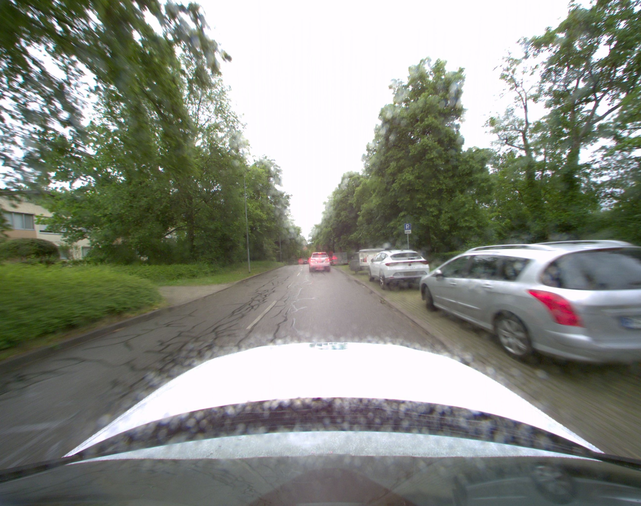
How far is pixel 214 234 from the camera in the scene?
17.8 m

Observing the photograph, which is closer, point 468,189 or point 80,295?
point 80,295

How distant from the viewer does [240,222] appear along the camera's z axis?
19.1m

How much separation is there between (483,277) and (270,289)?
28.0 feet

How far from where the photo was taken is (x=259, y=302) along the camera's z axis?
7.87 metres

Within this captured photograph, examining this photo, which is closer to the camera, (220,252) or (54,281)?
(54,281)

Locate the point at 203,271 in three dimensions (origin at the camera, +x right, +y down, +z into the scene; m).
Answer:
(-8.21, 1.32, 16.18)

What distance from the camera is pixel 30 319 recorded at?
458 centimetres

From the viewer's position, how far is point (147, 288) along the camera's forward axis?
26.9ft

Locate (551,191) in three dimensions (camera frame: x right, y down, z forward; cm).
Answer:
(2001, -527, 2120)

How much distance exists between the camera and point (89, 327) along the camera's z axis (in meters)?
5.53

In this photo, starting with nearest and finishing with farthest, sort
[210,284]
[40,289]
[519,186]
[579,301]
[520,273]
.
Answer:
[579,301] < [520,273] < [40,289] < [210,284] < [519,186]

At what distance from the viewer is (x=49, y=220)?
17.4 m

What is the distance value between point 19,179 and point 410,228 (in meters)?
16.9

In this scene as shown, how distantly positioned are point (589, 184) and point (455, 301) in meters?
23.4

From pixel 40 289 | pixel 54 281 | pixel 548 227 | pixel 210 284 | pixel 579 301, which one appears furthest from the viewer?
pixel 548 227

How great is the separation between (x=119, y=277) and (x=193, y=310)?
2990 mm

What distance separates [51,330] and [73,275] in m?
4.56

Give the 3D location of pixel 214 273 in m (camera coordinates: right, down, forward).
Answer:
(-7.89, 1.55, 17.06)

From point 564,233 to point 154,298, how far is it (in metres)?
25.0

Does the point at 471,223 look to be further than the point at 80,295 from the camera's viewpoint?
Yes

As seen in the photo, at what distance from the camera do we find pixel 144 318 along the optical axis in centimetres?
675

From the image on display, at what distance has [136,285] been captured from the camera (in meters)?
7.84
